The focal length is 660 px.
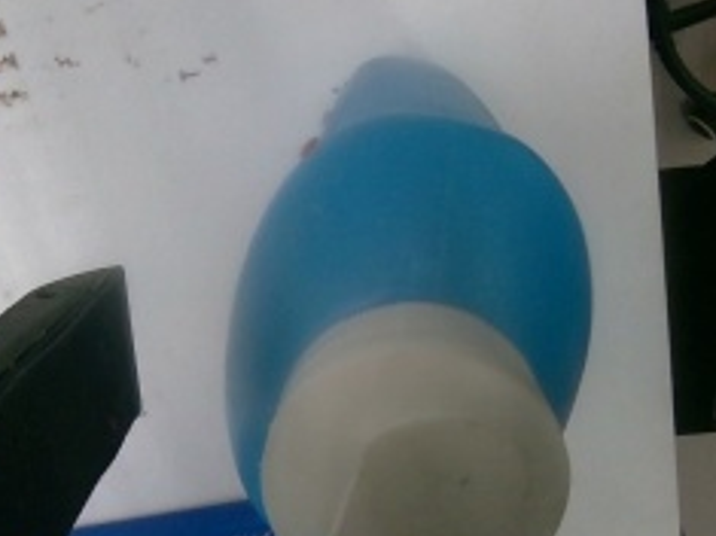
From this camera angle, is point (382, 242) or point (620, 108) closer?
point (382, 242)

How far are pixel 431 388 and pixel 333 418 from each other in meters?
0.011

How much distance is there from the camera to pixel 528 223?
90 mm

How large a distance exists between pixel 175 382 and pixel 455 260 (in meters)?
0.230

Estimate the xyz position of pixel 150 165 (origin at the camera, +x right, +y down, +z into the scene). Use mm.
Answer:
(-82, -40, 261)

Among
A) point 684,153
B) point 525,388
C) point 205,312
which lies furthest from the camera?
point 684,153

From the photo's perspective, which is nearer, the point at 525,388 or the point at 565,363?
the point at 525,388

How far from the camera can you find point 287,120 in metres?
0.255

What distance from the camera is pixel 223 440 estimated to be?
0.983 feet

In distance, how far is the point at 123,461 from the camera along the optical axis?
0.991ft

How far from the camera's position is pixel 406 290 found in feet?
0.279

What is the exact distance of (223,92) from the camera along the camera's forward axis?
0.828ft

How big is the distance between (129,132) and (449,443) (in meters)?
0.229

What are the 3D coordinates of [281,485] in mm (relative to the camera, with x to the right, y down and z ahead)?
(-8, 24, 72)

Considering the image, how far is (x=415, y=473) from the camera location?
6.3cm

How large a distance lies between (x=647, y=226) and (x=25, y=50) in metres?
0.252

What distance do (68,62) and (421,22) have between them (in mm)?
134

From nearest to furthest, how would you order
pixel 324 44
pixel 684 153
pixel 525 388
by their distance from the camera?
pixel 525 388, pixel 324 44, pixel 684 153

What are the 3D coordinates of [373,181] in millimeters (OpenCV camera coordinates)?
(2, -12, 91)

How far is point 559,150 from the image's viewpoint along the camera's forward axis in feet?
0.848

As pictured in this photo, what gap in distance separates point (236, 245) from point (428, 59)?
0.106 m

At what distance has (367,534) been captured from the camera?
66 millimetres
